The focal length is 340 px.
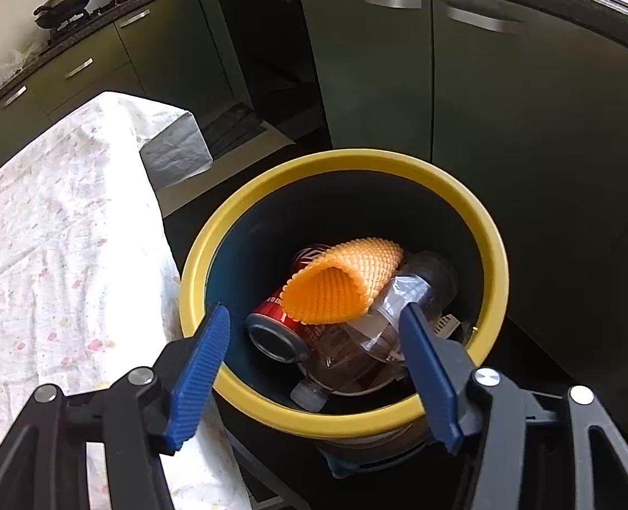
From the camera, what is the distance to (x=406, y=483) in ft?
2.090

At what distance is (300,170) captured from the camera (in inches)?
11.79

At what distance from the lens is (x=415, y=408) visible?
167 mm

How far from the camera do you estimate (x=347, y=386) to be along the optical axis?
30.5 centimetres

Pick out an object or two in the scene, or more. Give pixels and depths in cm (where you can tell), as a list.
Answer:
- yellow-rimmed dark bin [495,249]: 21.0 cm
- orange foam net [341,288]
- red can [275,333]: 27.6 cm

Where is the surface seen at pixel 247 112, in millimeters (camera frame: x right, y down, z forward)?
(-345, -727, 1633)

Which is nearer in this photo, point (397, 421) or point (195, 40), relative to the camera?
point (397, 421)

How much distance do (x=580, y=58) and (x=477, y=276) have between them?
1.054 ft

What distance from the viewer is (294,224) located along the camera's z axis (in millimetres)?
329

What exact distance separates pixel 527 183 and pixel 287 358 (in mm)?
461

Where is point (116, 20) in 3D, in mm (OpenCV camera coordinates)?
(-860, -988, 1033)

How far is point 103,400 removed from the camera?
0.072 metres

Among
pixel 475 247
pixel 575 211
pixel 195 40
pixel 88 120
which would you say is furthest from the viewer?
pixel 195 40

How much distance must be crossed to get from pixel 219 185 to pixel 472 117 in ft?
3.531

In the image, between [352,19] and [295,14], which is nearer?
[352,19]

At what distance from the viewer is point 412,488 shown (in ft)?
2.060

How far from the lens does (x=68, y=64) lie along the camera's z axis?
1.030 metres

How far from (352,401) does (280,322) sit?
4.36 inches
